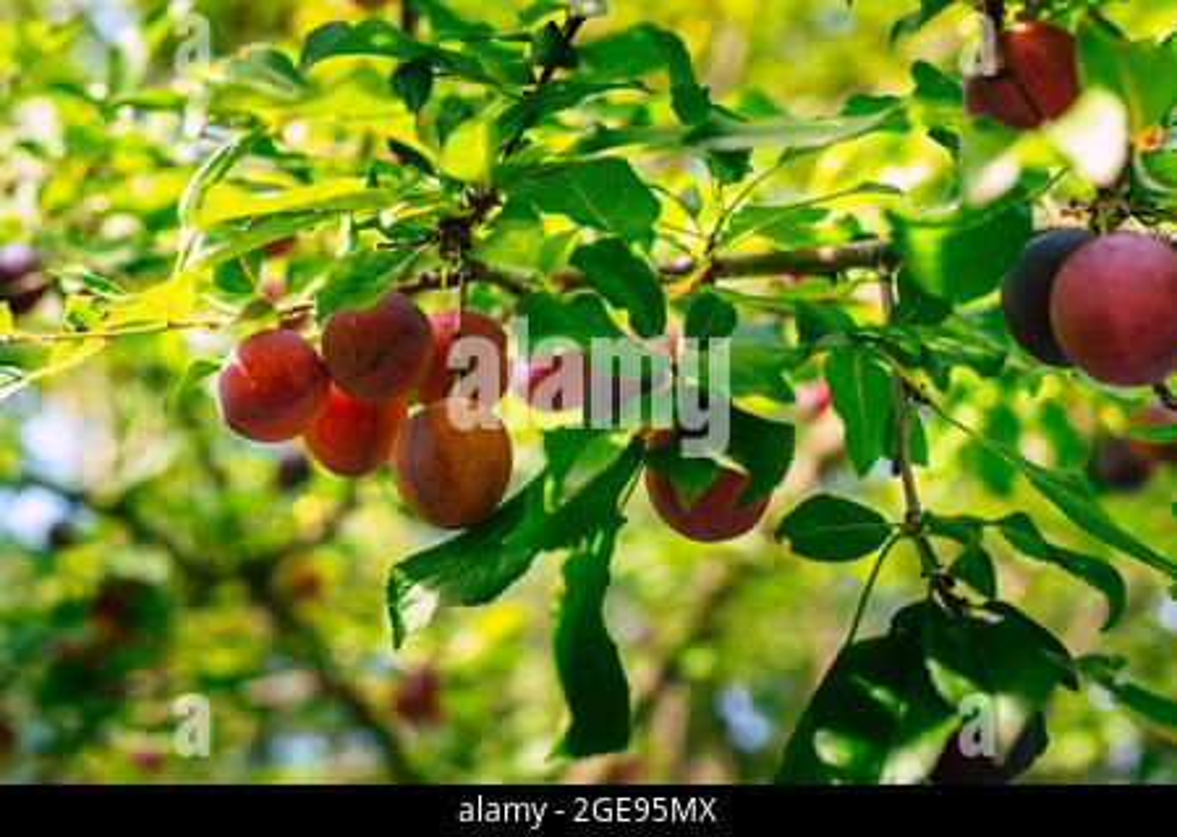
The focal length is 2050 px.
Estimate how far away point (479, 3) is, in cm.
68.4
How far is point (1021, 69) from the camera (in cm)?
52.6
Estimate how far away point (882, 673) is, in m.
0.558
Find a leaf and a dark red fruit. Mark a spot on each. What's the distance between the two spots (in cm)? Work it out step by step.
Leaf: at (589, 655), depth ~ 59.1 cm
Dark red fruit: at (1039, 291), depth ~ 54.5 cm
Difference across the image ~ 15.7 cm
Depth difference = 59.1 - 54.5 = 4.6 cm
Total distance = sqrt(difference across the image**2 + depth difference**2) = sqrt(15.7**2 + 4.6**2) = 16.4 cm
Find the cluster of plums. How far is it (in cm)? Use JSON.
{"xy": [443, 422], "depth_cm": 62.0}
